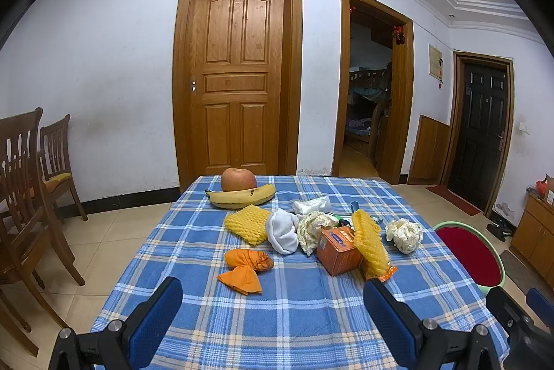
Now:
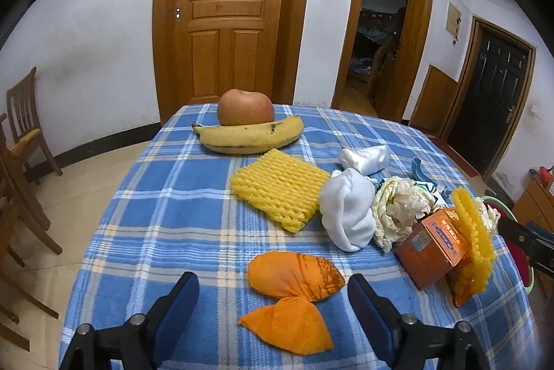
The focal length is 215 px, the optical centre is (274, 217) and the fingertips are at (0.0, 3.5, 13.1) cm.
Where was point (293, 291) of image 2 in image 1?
[243, 262]
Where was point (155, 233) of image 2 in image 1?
[181, 244]
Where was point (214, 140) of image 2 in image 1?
[217, 200]
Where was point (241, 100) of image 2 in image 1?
[234, 175]
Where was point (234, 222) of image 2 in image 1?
[224, 240]
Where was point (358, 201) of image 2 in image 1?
[280, 223]
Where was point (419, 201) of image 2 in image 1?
[320, 221]
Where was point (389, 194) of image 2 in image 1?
[307, 221]
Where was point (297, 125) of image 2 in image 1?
[269, 189]
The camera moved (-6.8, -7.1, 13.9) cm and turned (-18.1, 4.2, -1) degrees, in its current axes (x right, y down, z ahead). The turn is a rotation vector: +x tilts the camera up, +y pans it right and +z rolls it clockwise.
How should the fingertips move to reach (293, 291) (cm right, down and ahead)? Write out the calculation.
Same point in image 1: (243, 262)
Lens distortion: small
With the camera's turn undone = (243, 262) rotated by (18.1, -4.2, 1) degrees = (227, 193)
Shift in y = 193 - 291 = -98 px
Pixels from centre = 193 - 217 = -24 px
Depth = (focal length * move down - pixels from centre * move ahead) / shift = (215 * (-7.1) - (-24) * 13.9) / (-98) = (-1526.5 - (-333.6)) / (-98) = -1192.9 / (-98) = 12.2 cm
Right of the camera ~ 1.1 cm
Down from the camera ~ 4.4 cm
From the fingertips = (right, down, depth) - fingertips = (1.1, 4.4, 12.2) - (0.0, 3.5, 13.1) = (1.1, 0.9, -0.9) cm
Between the fingers? yes
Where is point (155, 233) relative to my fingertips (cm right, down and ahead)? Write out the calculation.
Same point in image 1: (181, 244)
Lens distortion: large, but it has little effect on this depth
With the camera's turn undone = (181, 244) rotated by (18.1, -4.2, 1) degrees = (160, 173)
Shift in y = 173 - 233 = -60 px
Pixels from centre = 173 - 217 = -44 px
Depth = (focal length * move down - pixels from centre * move ahead) / shift = (215 * (-7.1) - (-44) * 13.9) / (-60) = (-1526.5 - (-611.6)) / (-60) = -914.9 / (-60) = 15.2 cm
Right of the camera ~ -9.4 cm
Down from the camera ~ 1.3 cm
From the fingertips = (right, down, depth) - fingertips = (-9.4, 1.3, 15.2) - (0.0, 3.5, 13.1) = (-9.4, -2.2, 2.1) cm
Between the fingers? no
